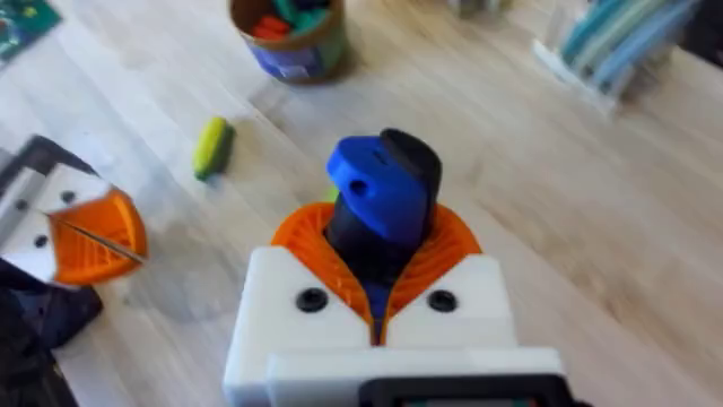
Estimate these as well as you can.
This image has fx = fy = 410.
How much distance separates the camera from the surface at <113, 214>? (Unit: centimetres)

32.2 centimetres

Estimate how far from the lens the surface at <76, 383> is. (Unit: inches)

17.5 inches

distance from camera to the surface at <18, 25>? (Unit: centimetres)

71.0 centimetres

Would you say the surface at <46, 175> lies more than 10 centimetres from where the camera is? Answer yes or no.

yes

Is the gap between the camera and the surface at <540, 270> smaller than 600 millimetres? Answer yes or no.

yes

